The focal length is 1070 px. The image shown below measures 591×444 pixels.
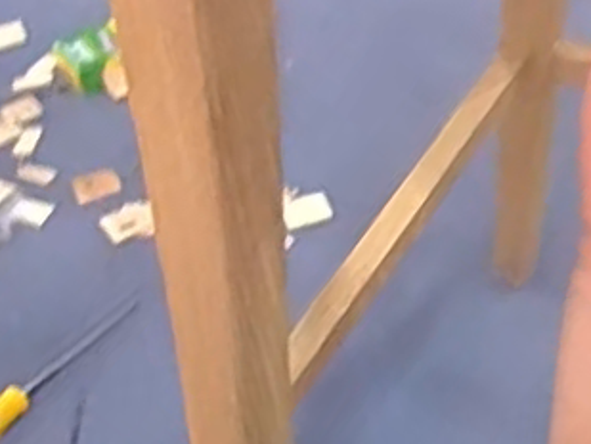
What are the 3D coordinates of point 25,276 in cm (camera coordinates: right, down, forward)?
(-26.2, 5.3, 104.2)

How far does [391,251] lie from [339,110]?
54.5 cm

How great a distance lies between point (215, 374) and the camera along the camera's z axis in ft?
1.655

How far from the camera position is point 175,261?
1.525 ft

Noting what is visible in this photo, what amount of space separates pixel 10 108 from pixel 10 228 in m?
0.206

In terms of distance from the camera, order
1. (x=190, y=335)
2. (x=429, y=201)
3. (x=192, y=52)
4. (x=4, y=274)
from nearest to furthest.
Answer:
(x=192, y=52) → (x=190, y=335) → (x=429, y=201) → (x=4, y=274)

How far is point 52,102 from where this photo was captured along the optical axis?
4.100 ft

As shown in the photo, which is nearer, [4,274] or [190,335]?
[190,335]

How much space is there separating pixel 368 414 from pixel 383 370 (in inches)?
1.57

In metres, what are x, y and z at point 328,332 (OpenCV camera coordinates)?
(0.018, 0.062, 0.605)

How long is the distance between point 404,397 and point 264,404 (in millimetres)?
353

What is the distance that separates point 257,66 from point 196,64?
0.032 metres

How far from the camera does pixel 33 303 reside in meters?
1.009

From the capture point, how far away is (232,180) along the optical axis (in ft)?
1.410

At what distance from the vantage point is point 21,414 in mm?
896

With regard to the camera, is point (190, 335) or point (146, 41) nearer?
point (146, 41)

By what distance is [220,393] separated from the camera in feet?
1.675

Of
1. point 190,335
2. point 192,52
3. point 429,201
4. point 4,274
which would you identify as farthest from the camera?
point 4,274

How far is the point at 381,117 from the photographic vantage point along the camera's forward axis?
3.841ft

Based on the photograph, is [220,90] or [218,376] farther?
[218,376]

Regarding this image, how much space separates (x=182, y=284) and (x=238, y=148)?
0.079m

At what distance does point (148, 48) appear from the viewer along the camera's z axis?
0.401 m

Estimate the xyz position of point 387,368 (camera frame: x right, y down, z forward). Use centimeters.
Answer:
(7.5, 12.0, 87.4)
